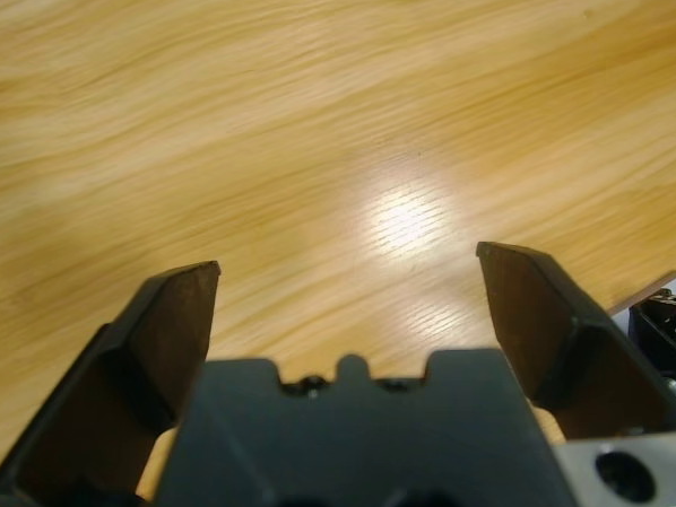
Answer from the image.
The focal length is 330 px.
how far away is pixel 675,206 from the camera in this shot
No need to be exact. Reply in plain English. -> 27 cm, roughly.
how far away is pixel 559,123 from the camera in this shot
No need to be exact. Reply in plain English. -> 24 cm, roughly.
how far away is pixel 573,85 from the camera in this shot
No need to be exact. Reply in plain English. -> 24 cm, roughly.
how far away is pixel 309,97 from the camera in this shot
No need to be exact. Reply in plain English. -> 20 cm, roughly.
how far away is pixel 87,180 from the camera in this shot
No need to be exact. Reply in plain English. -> 18 cm, roughly.
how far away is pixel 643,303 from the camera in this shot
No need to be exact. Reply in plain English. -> 25 cm, roughly.
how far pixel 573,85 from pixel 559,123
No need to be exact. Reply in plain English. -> I get 3 cm.
